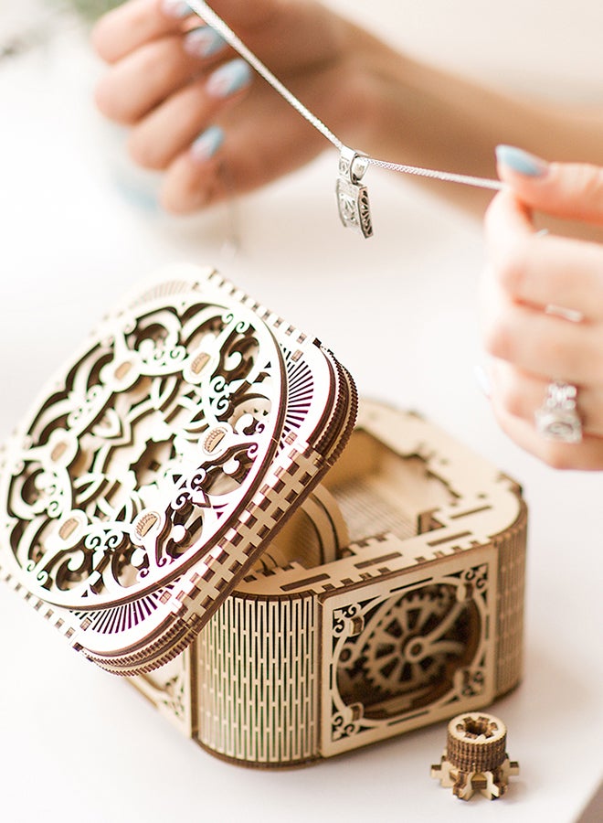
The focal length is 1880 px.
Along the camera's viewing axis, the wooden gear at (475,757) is 23.8 in out.
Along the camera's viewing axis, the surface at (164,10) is 30.1 in out.
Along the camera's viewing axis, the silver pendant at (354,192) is 23.3 in out.
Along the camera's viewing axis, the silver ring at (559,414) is 22.0 in out.
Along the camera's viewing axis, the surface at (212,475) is 23.0 in out.
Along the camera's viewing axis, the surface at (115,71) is 30.2 in out.
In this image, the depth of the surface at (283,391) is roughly 23.0 in.
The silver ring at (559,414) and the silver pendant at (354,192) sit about 3.9 in from each other.
